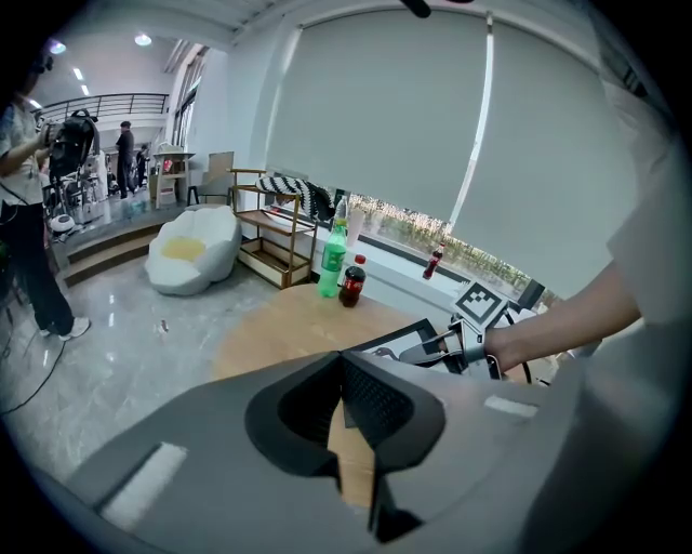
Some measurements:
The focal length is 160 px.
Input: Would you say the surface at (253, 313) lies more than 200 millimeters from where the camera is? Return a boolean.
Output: True
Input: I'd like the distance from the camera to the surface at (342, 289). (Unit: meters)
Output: About 0.479 meters from the camera.
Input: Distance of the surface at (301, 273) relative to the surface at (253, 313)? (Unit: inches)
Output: roughly 33.9 inches
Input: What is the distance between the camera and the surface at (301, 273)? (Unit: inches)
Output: Somewhere near 48.9 inches.
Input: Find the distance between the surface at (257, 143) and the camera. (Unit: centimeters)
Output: Maybe 123.1 centimeters.
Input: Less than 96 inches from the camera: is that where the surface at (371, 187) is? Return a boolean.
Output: True
